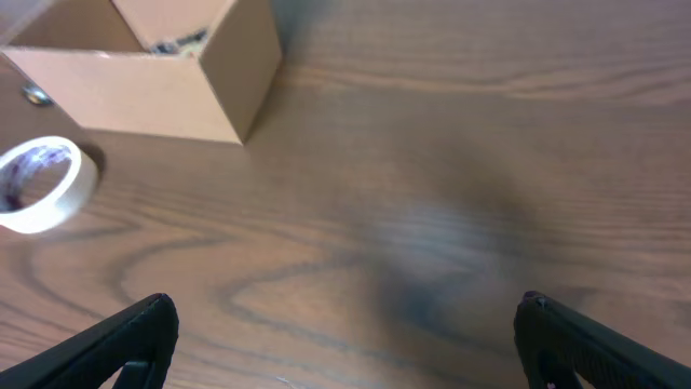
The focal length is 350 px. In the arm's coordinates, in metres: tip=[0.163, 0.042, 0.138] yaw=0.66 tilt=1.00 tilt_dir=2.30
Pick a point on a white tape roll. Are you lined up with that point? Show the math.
White tape roll: at (44, 151)
Where the gripper would land, going straight down: (369, 377)
Offset right in the picture ≈ -0.309 m
Offset up in the picture ≈ 0.196 m
Picture right, in the arm's axes = (cos(yaw), sin(yaw)) = (cos(0.66), sin(0.66)) = (0.790, 0.613)
Picture up, in the arm's axes = (-sin(yaw), cos(yaw)) = (-0.613, 0.790)
Move = offset right * picture right + offset up * picture up = -0.309 * (0.790, 0.613) + 0.196 * (-0.613, 0.790) = (-0.364, -0.035) m
New position = tip + move = (0.163, 0.042) + (-0.364, -0.035) = (-0.201, 0.007) m
Length of the move = sqrt((-0.364)^2 + (-0.035)^2) = 0.366 m
Lined up (within 0.02 m)? 0.366 >= 0.02, so no
